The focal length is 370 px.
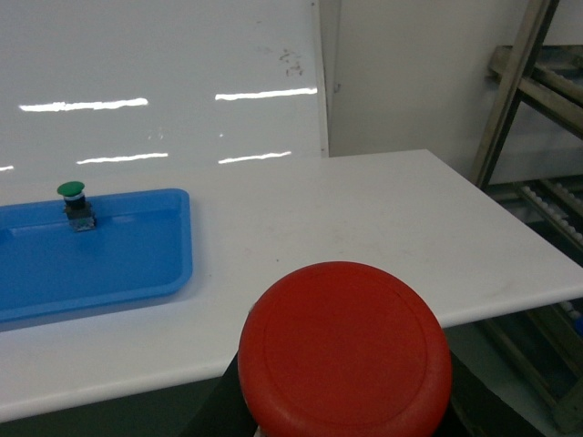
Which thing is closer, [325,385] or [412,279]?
[325,385]

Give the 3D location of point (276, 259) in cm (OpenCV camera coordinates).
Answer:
(-3.9, 4.8, 55.6)

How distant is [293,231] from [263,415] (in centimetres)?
55.5

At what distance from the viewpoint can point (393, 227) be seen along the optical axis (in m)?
0.641

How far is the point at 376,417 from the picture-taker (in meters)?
0.060

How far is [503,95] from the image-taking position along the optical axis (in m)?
1.105

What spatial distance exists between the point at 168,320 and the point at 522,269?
0.518 metres

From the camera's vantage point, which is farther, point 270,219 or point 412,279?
point 270,219

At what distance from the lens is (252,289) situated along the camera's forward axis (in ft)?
1.646

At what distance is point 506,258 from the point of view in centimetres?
58.8

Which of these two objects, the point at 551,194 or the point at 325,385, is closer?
the point at 325,385

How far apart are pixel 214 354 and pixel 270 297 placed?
0.377 metres

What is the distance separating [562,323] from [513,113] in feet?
2.121

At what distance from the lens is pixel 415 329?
6.9cm

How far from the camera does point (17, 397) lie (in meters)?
0.372

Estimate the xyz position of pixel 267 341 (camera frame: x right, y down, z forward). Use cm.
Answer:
(-0.6, 2.1, 6.8)

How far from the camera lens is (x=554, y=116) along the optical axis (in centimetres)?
99.6

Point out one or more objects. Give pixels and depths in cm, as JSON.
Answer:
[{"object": "red button", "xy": [346, 350], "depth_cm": 6.7}]
